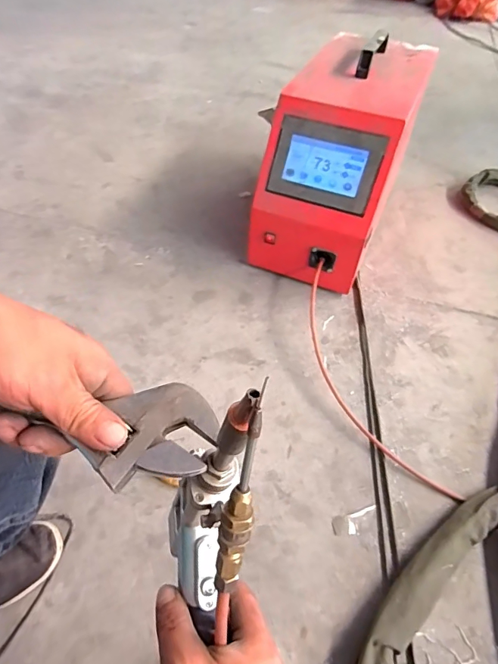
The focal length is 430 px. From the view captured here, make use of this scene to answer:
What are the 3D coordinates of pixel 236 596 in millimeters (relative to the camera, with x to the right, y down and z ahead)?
(-9, 195, 317)

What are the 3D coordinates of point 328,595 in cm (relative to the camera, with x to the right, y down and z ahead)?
(11.3, 37.6, 61.8)

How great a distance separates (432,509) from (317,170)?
25.46 inches

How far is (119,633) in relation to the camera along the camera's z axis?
579 mm

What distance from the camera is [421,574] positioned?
24.42 inches

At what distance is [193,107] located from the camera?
1.60m

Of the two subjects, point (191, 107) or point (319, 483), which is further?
point (191, 107)

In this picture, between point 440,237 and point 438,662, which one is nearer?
point 438,662

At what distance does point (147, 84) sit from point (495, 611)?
1.92 meters

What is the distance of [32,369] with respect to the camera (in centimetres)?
23.9

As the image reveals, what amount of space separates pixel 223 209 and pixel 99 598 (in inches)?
36.28

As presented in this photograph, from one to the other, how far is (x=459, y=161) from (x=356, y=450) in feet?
3.65

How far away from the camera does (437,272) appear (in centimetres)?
105.8

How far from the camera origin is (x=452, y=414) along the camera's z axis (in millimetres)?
812

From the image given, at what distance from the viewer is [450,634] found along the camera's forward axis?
0.60 meters

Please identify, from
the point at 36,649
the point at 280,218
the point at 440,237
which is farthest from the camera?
the point at 440,237

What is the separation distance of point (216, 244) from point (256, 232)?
0.527 ft

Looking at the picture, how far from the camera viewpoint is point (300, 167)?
2.831 ft

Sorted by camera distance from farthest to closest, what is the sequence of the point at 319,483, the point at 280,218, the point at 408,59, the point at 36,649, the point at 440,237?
the point at 440,237, the point at 408,59, the point at 280,218, the point at 319,483, the point at 36,649

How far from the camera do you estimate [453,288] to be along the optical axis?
1.03 meters

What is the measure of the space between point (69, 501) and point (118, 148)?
1.11 meters

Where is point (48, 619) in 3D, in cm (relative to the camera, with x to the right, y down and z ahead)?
(-27.5, 39.4, 58.5)

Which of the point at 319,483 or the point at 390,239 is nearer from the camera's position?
the point at 319,483
